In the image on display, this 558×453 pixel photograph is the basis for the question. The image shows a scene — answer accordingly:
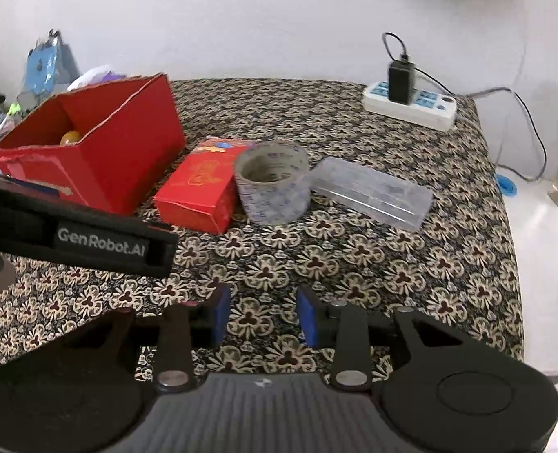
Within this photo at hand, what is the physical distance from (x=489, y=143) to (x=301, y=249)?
0.588 metres

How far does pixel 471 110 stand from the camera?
0.496 metres

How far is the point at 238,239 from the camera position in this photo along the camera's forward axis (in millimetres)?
331

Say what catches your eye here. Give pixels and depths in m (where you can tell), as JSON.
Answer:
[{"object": "clear plastic case", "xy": [373, 194]}, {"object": "open red cardboard box", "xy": [132, 155], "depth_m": 0.356}, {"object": "white power strip", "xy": [410, 104], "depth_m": 0.449}, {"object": "small red packet box", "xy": [202, 192], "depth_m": 0.325}]

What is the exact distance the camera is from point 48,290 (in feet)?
0.965

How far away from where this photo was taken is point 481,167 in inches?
14.85

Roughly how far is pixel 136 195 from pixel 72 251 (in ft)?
1.070

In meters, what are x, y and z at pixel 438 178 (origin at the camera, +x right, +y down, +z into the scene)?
(0.217, -0.063, 0.371)

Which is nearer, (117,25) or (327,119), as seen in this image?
(327,119)

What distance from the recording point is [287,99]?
22.15 inches

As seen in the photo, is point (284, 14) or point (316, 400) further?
point (284, 14)

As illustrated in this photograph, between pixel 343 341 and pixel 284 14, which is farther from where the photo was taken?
pixel 284 14

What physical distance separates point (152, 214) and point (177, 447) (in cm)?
36.5

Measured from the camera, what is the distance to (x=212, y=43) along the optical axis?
630mm

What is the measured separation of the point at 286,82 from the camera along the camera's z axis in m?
0.626

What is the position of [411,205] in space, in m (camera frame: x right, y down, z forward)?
(0.141, -0.022, 0.300)

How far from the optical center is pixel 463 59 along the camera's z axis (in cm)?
47.5

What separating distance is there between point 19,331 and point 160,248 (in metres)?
0.324
